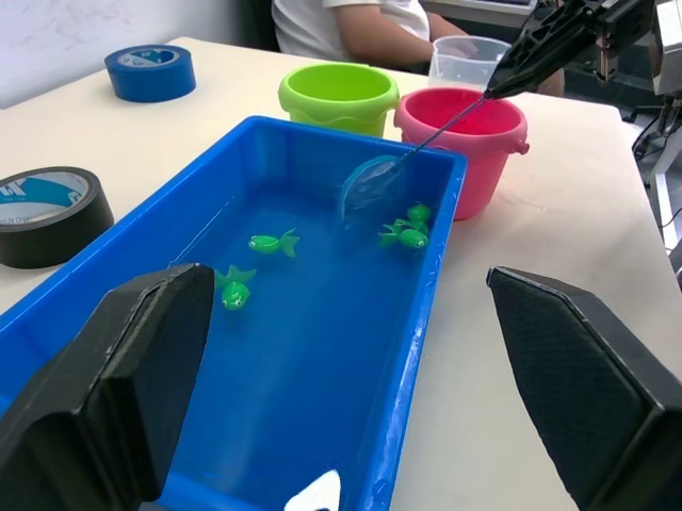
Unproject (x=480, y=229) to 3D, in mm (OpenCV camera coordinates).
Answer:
(126, -22, 371)

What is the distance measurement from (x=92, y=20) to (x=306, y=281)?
618 millimetres

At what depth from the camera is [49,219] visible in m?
0.295

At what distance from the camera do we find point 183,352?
0.255 feet

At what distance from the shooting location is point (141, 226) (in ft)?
0.822

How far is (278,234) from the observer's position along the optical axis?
1.101 feet

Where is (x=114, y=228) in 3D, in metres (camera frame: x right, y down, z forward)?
(-0.128, -0.015, 0.241)

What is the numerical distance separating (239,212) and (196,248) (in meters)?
0.058

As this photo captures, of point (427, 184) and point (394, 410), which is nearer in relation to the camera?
point (394, 410)

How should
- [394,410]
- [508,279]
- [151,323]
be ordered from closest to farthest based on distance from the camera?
[151,323]
[508,279]
[394,410]

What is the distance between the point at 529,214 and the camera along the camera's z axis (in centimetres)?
39.3

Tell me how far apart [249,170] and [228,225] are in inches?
2.08

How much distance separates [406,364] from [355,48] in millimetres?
856

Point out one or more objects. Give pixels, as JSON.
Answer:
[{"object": "clear cup", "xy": [467, 62]}]

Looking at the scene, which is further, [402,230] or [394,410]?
[402,230]

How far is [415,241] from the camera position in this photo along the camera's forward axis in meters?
0.313

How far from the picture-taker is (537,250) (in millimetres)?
353

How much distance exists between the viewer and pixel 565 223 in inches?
15.16
